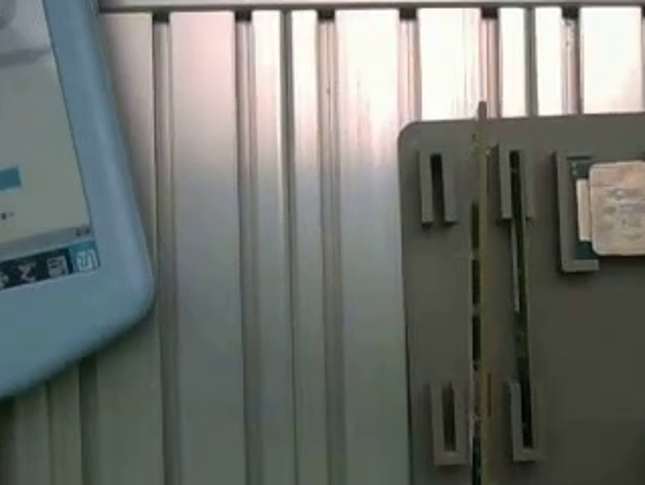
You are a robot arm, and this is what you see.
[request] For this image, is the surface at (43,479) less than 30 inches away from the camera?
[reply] yep
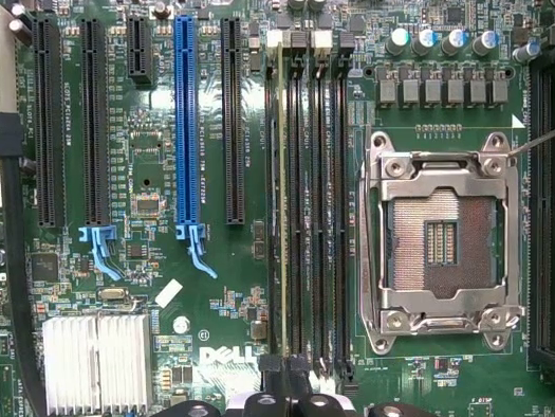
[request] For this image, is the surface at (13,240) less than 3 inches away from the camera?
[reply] nope
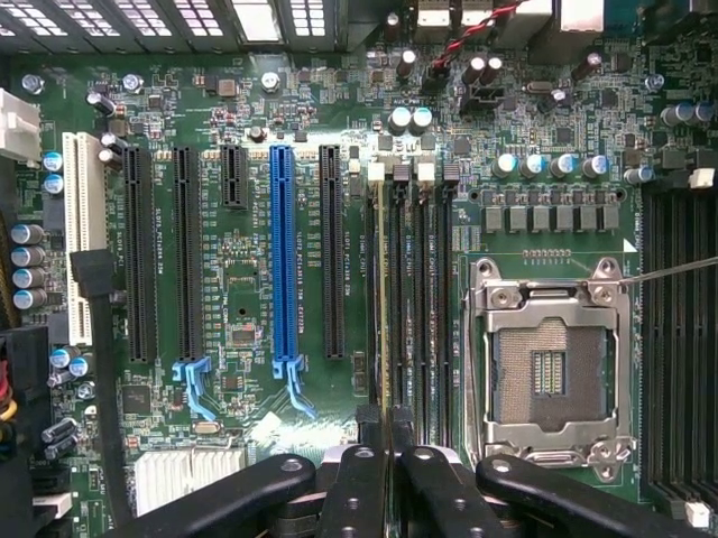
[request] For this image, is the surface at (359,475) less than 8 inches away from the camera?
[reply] yep
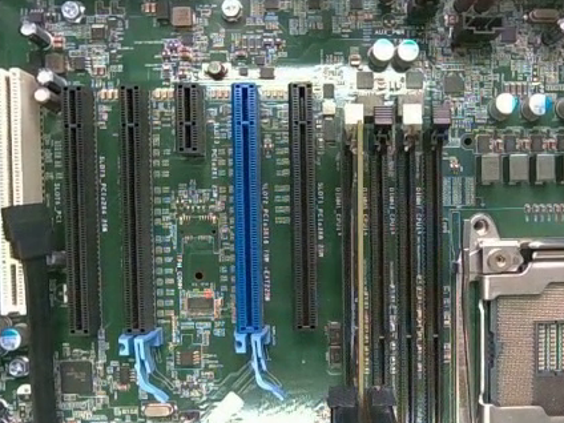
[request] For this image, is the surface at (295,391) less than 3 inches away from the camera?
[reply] nope
